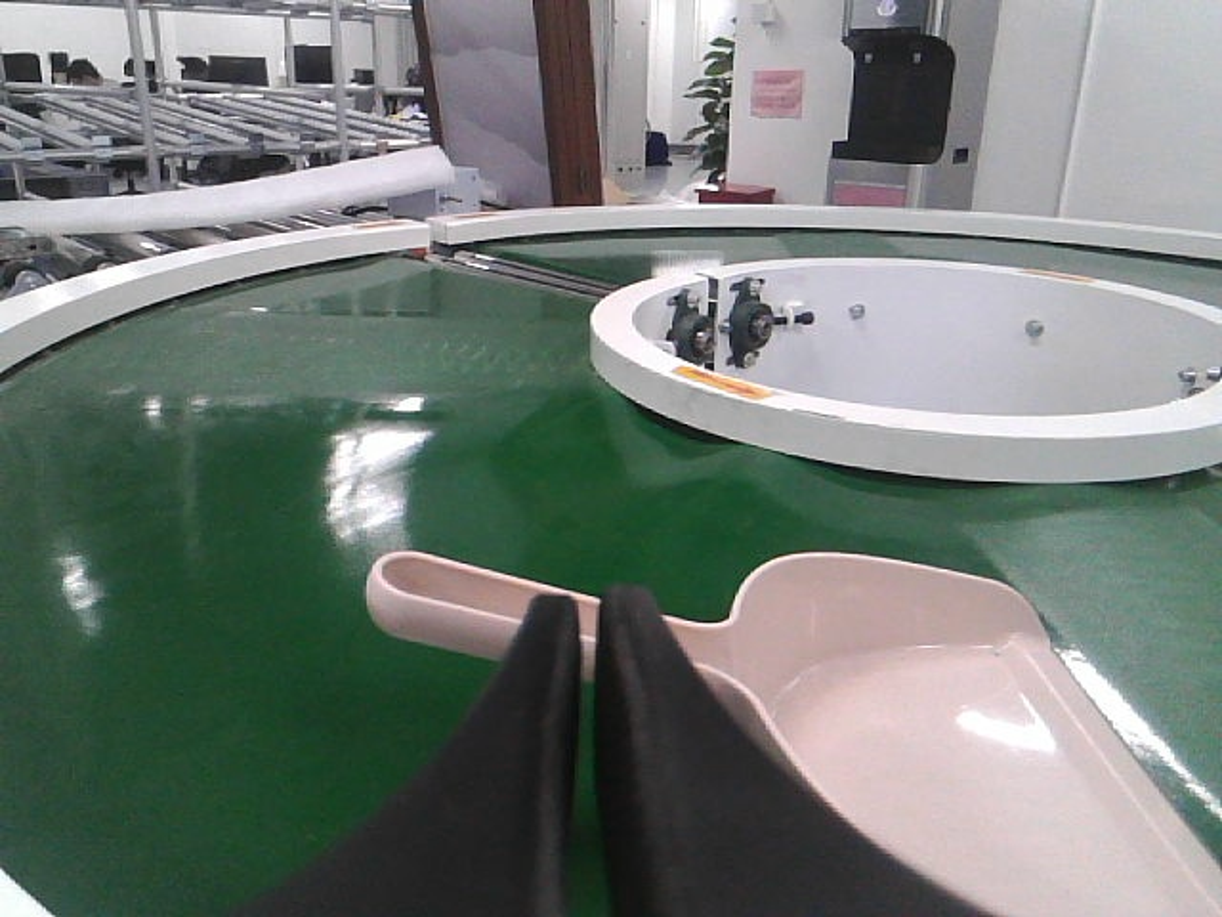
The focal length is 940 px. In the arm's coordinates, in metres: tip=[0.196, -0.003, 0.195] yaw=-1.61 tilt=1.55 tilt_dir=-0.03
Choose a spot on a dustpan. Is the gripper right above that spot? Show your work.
Dustpan: at (919, 707)
Going straight down, the gripper lands at: (587, 650)
Offset right in the picture ~ 0.136 m
Offset up in the picture ~ 0.209 m, ignoring height (the point only appears below the landing spot because of the viewpoint)
Picture right, in the arm's axes = (cos(yaw), sin(yaw)) = (cos(-1.61), sin(-1.61)) = (-0.039, -0.999)
Picture up, in the arm's axes = (-sin(yaw), cos(yaw)) = (0.999, -0.039)
Move = offset right * picture right + offset up * picture up = 0.136 * (-0.039, -0.999) + 0.209 * (0.999, -0.039) = (0.203, -0.144) m
Target = tip + move = (0.196, -0.003) + (0.203, -0.144) = (0.399, -0.147) m
Distance to move = sqrt(0.203**2 + (-0.144)**2) = 0.249 m
Lined up (within 0.02 m)? 0.249 >= 0.02, so no
